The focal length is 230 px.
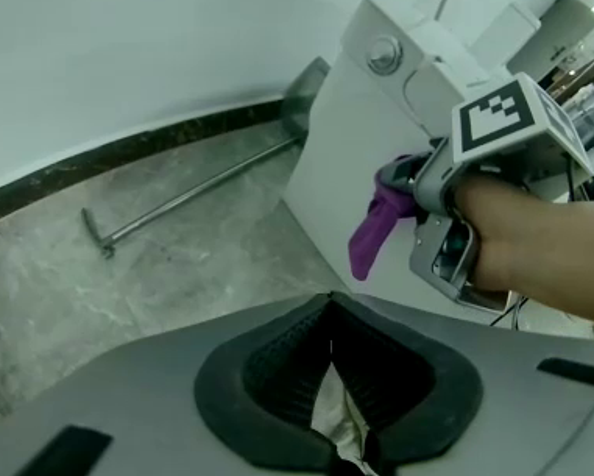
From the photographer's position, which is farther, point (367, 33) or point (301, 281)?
point (301, 281)

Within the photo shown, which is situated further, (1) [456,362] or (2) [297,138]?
(2) [297,138]

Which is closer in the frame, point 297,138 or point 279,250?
point 279,250

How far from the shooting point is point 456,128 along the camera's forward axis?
0.14 meters

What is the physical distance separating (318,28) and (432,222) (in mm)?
602

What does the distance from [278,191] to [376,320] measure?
60.5 cm

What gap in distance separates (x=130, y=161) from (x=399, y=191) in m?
0.63

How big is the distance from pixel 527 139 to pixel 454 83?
0.15m

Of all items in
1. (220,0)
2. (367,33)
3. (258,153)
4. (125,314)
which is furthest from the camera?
(258,153)

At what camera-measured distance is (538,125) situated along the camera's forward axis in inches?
3.30

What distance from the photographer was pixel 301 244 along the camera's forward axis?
2.083 feet

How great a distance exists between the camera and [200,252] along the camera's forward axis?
21.25 inches

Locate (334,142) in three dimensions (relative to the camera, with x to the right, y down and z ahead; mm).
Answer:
(64, -162, 378)

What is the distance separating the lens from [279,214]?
641 millimetres

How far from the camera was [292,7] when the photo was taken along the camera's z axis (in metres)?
0.36

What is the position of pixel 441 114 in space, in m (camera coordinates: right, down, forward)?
(0.166, -0.134, 0.213)

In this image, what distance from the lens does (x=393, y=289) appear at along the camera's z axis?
0.49 m

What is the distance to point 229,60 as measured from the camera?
426mm

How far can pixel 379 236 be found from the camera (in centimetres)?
29.2

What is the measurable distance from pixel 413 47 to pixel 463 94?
79 mm

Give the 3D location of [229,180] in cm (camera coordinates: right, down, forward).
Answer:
(-18.3, -15.0, 61.8)

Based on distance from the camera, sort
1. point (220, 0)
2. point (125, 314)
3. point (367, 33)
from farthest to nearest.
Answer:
point (125, 314) > point (220, 0) > point (367, 33)

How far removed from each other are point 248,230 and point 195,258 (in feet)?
0.47
